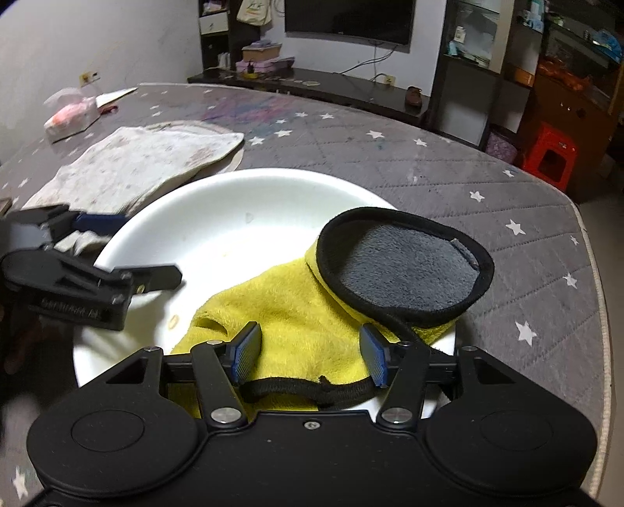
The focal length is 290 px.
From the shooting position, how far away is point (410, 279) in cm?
13.6

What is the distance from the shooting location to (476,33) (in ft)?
3.60

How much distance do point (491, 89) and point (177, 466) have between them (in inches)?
85.34

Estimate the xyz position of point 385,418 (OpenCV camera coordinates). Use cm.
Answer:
(1.6, 3.6, 5.7)

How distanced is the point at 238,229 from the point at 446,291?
169mm

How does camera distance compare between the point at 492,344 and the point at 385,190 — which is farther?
the point at 385,190

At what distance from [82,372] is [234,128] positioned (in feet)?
1.26

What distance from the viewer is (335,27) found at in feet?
5.72

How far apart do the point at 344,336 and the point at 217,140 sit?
33.0 cm

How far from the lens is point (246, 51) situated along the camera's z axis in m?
1.97

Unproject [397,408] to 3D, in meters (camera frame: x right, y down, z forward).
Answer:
(0.020, 0.035, 0.060)

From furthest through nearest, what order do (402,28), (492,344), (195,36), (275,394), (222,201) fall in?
(195,36) > (402,28) > (222,201) > (492,344) > (275,394)

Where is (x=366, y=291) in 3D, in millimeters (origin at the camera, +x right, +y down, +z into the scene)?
(26, 16, 137)

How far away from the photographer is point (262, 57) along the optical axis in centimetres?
198.7

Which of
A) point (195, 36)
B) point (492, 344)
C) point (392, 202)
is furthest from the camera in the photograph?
point (195, 36)

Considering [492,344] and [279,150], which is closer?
[492,344]

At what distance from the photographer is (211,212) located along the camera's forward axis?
0.23 meters

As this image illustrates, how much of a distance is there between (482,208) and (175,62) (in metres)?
2.69

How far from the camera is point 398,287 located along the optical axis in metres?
0.14

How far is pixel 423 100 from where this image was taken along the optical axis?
1640 millimetres

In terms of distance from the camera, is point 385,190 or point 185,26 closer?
point 385,190

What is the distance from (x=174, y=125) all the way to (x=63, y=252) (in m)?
0.36

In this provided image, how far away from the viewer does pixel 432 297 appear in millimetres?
129
